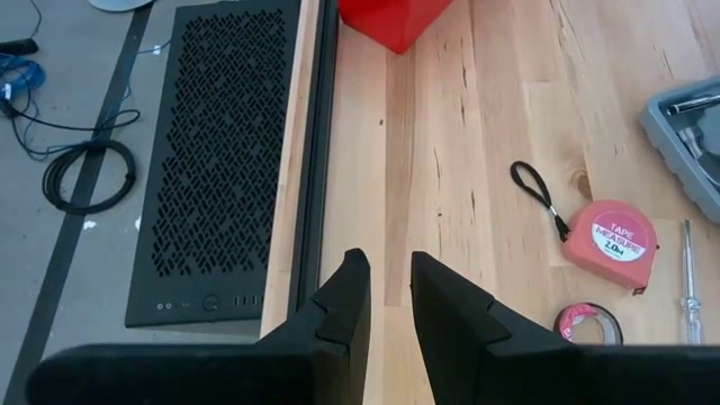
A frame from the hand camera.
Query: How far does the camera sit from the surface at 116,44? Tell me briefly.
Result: Around 147.9 cm.
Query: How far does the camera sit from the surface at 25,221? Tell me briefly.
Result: Around 121.6 cm.
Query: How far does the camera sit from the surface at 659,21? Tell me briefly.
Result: Around 37.1 cm.
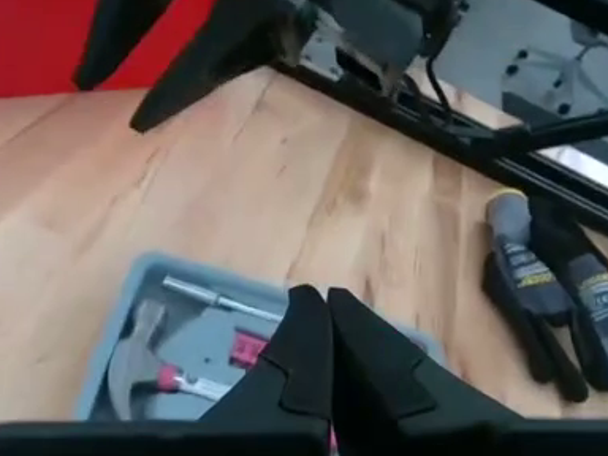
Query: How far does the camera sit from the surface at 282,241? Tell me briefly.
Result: Around 39.0 cm.
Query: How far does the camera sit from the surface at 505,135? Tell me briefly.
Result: Around 58.7 cm.
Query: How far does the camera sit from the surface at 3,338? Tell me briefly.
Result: Around 26.0 cm.
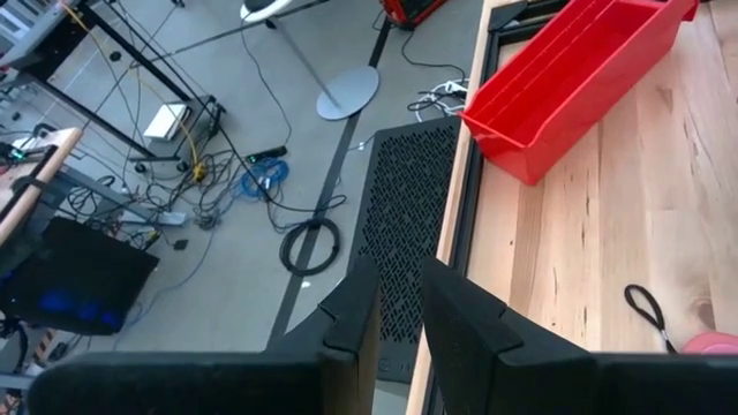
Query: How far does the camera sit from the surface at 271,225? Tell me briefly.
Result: Around 189.7 cm.
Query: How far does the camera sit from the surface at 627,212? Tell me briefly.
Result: Around 41.1 cm.
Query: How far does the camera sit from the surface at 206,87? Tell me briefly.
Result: Around 313.8 cm.
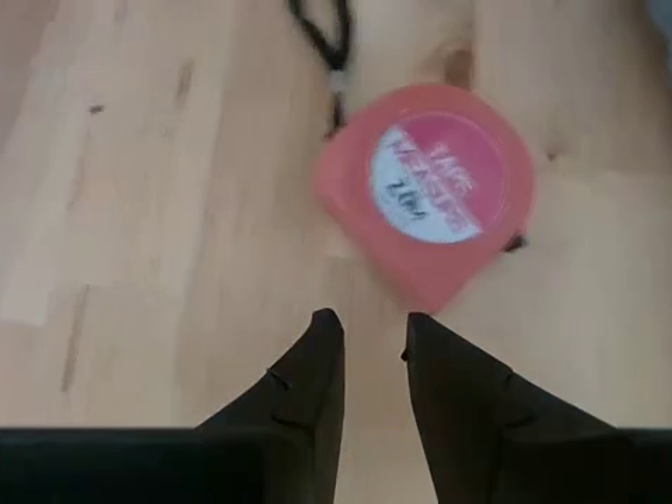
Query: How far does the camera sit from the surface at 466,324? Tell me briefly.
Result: Around 14.5 cm.
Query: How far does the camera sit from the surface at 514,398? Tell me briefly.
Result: Around 6.4 cm.
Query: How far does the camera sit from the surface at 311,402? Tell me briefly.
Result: Around 6.3 cm.
